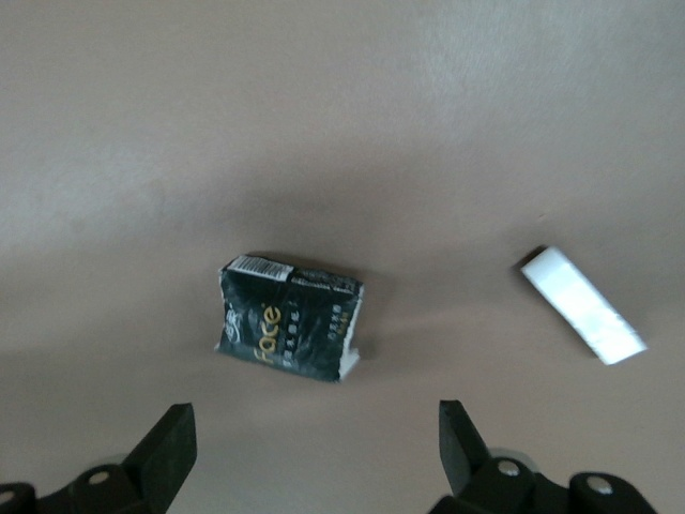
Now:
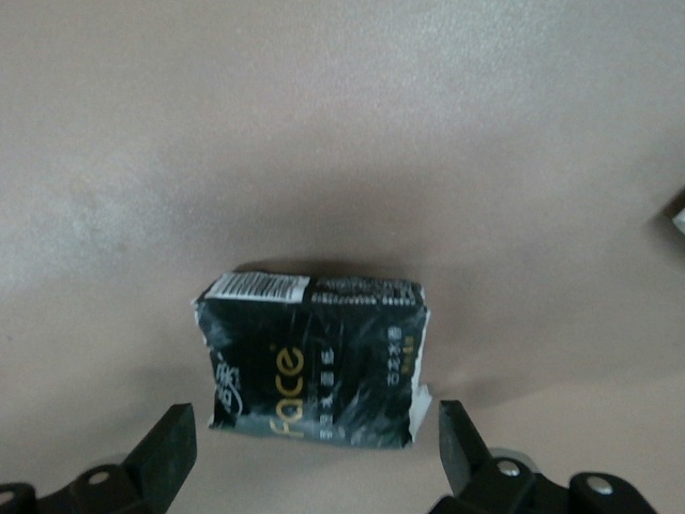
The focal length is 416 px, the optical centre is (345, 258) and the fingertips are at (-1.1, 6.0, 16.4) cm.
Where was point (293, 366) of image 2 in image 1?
[273, 318]
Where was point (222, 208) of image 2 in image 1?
[245, 213]
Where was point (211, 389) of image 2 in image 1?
[219, 326]
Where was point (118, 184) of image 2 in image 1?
[182, 187]
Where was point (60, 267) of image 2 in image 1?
[134, 233]
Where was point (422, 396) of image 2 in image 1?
[352, 355]
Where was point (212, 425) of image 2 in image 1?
[217, 349]
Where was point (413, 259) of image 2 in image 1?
[361, 265]
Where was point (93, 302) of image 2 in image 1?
[150, 260]
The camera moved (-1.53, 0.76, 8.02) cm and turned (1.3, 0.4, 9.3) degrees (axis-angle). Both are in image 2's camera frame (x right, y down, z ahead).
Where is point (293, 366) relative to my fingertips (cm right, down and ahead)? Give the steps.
Same point in image 1: (273, 318)
Lens distortion: small
Corrected for the turn = (273, 318) rotated by (-1.3, -0.4, -9.3) degrees = (281, 339)
Parallax in y = 339 - 366 = -27 px
Pixels from centre = 339 - 258 = 81 px
Depth = (focal length * move down - pixels from centre * move ahead) / parallax = (416 * 0.76 - 81 * 8.02) / (-27) = (316.16 - 649.62) / (-27) = -333.46 / (-27) = 12.4 cm
Right of the camera = (x - centre x) * depth / focal length = (293 - 345) * 12.4 / 416 = -1.6 cm
Down from the camera = (y - centre y) * depth / focal length = (366 - 258) * 12.4 / 416 = 3.2 cm
From the fingertips = (right, down, depth) - fingertips = (-1.6, 3.2, 12.4) - (-1.1, 6.0, 16.4) = (-0.5, -2.8, -4.0) cm
Between the fingers? no
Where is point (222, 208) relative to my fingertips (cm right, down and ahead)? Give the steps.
Same point in image 1: (245, 213)
Lens distortion: small
Corrected for the turn = (245, 213) rotated by (-1.3, -0.4, -9.3) degrees = (237, 239)
Parallax in y = 239 - 208 = 31 px
Pixels from centre = 239 - 258 = -19 px
Depth = (focal length * move down - pixels from centre * move ahead) / parallax = (416 * 0.76 - (-19) * 8.02) / 31 = (316.16 - (-152.38)) / 31 = 468.54 / 31 = 15.1 cm
Right of the camera = (x - centre x) * depth / focal length = (222 - 345) * 15.1 / 416 = -4.5 cm
Down from the camera = (y - centre y) * depth / focal length = (208 - 258) * 15.1 / 416 = -1.8 cm
From the fingertips = (right, down, depth) - fingertips = (-4.5, -1.8, 15.1) - (-1.1, 6.0, 16.4) = (-3.4, -7.8, -1.3) cm
Between the fingers? no
